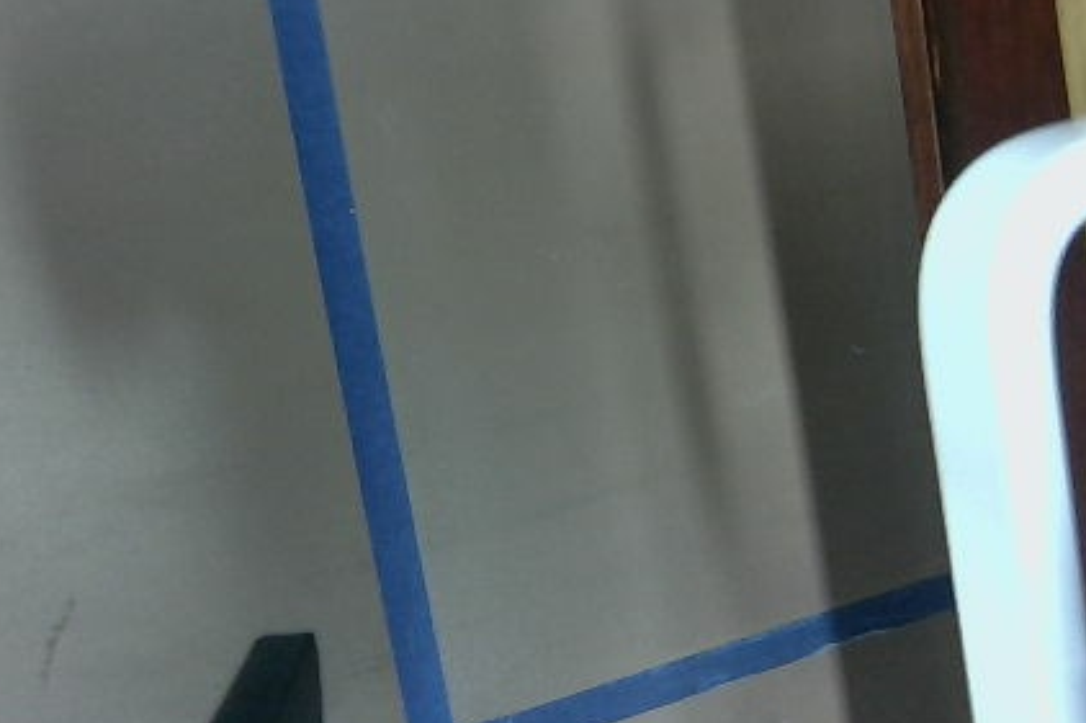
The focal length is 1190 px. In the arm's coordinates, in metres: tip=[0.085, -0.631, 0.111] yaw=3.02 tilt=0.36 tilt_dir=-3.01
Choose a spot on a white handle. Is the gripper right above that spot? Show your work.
White handle: pixel (1017, 456)
Spot straight below the gripper: (472, 475)
Error right in the picture ≈ 0.024 m
Error up in the picture ≈ 0.032 m
Picture right, in the arm's axes = (cos(yaw), sin(yaw)) = (cos(3.02), sin(3.02)) = (-0.993, 0.121)
Picture up, in the arm's axes = (-sin(yaw), cos(yaw)) = (-0.121, -0.993)
Move = error right · picture right + error up · picture up = 0.024 · (-0.993, 0.121) + 0.032 · (-0.121, -0.993) = (-0.028, -0.029) m
New position = tip + move = (0.085, -0.631) + (-0.028, -0.029) = (0.057, -0.660) m
Length of the move = √((-0.028)² + (-0.029)²) = 0.040 m
Lined up (within 0.02 m)? 0.040 ≥ 0.02, so no
